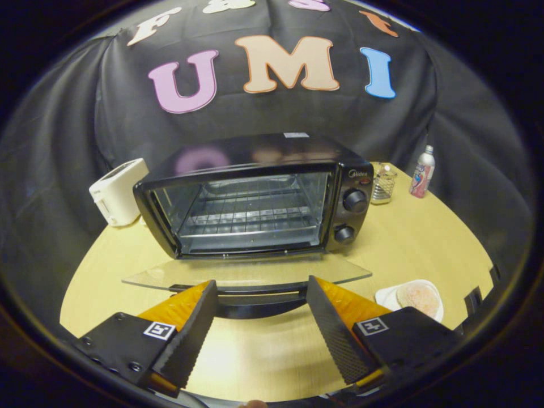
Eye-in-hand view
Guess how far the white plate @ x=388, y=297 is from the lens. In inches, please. Around 8.3 inches.
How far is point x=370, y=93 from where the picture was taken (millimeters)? Around 531 millimeters.
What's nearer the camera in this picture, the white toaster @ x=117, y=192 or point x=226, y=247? Point x=226, y=247.
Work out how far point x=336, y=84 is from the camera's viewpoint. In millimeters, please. Around 515 millimeters.
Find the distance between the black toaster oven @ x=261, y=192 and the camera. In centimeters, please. Around 43.1 centimeters.
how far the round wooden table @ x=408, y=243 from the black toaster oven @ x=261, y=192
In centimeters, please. Around 37.1 centimeters.
